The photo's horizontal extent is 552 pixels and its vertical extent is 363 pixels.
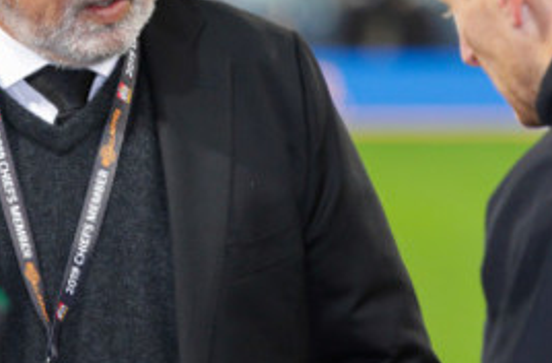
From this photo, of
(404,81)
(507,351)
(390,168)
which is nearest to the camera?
(507,351)

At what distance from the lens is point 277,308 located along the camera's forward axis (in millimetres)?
2388

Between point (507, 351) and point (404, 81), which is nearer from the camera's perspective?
point (507, 351)

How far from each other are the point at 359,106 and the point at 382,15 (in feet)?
8.73

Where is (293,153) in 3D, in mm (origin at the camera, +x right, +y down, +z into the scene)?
(27, -43, 2449)

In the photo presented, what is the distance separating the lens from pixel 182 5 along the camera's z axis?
8.41ft

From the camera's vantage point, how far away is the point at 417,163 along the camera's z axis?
1148 centimetres

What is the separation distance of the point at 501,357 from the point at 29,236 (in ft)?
2.55

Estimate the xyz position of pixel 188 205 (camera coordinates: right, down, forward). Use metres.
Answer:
(-0.13, 0.04, 2.34)

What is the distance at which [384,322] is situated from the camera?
2467mm

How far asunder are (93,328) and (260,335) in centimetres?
25

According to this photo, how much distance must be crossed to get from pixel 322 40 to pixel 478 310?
10.5 m

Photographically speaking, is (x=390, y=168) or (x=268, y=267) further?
(x=390, y=168)

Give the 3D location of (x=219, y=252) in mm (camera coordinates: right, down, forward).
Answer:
(-83, 104, 2323)

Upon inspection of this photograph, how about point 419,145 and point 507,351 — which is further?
point 419,145

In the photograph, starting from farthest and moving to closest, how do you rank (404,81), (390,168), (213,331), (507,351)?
(404,81)
(390,168)
(213,331)
(507,351)

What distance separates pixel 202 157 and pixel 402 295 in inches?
15.5

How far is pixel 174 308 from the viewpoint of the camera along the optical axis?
7.69 ft

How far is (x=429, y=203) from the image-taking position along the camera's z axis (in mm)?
10001

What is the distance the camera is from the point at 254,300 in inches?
92.7

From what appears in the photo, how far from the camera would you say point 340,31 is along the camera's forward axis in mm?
17211

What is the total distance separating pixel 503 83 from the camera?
2126 mm

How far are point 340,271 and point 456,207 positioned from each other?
294 inches
